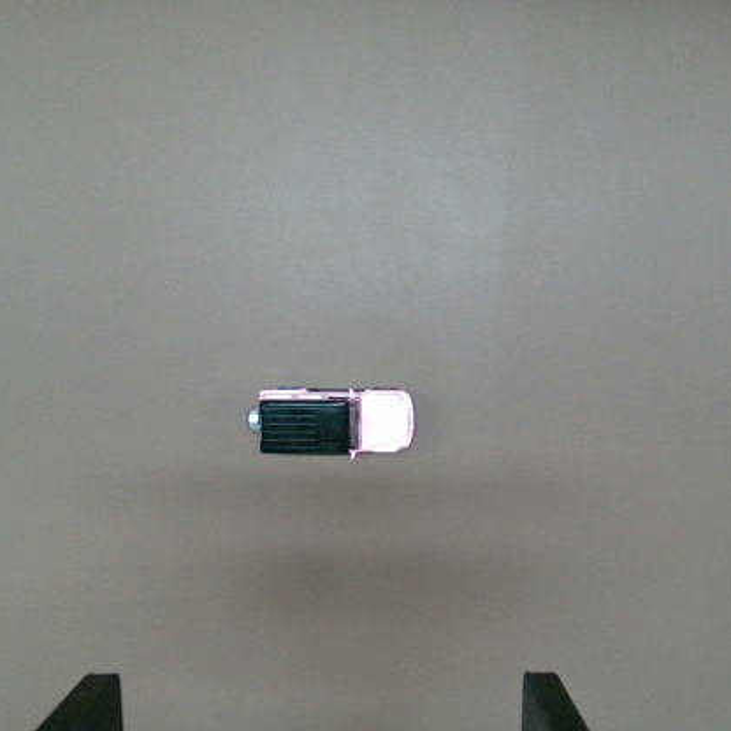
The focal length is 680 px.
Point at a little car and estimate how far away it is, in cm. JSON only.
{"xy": [297, 420], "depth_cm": 53.1}
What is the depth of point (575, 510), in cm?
58.5
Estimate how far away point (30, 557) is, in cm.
60.7
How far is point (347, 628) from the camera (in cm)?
60.8
